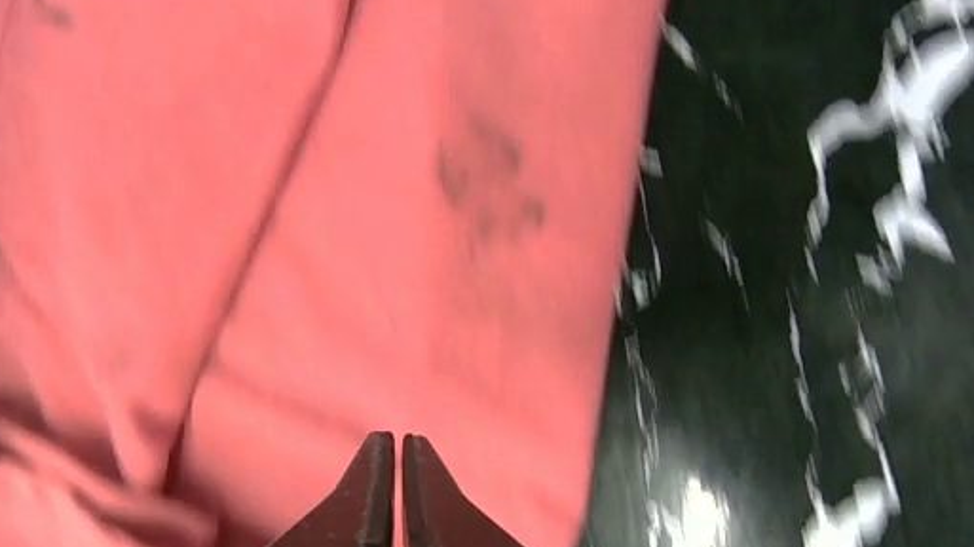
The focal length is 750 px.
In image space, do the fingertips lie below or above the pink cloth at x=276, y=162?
Below.
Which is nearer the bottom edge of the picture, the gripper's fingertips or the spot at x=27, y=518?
The spot at x=27, y=518.
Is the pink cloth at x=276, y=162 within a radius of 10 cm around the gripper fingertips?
Yes.
